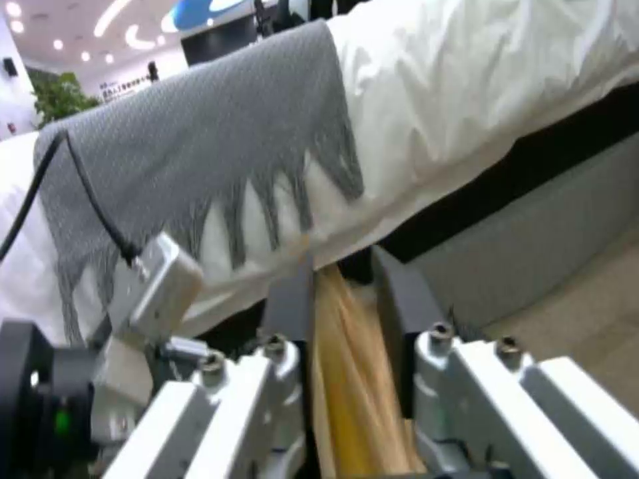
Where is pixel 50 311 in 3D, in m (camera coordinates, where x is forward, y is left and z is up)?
(0.430, 0.354, -0.074)

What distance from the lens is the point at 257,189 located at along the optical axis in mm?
491

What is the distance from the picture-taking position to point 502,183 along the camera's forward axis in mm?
671

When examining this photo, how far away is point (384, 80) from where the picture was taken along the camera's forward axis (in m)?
0.504

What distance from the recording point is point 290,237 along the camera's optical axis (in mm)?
508

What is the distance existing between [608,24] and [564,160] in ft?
0.663

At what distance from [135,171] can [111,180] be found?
0.102 feet

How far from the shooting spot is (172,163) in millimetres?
463

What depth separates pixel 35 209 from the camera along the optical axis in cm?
42.8

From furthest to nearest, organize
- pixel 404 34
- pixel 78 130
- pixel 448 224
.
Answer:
pixel 448 224 > pixel 404 34 > pixel 78 130

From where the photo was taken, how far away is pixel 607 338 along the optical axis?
0.615m

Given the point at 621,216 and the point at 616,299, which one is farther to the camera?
the point at 621,216

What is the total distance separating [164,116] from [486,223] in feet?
2.006

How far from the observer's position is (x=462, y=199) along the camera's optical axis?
651mm

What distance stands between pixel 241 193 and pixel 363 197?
7.37 inches

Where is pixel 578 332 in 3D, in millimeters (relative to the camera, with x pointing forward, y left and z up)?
(646, -512, -144)

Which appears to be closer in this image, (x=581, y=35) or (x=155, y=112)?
(x=155, y=112)

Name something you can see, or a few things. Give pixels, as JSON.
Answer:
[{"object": "bag", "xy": [349, 392]}]
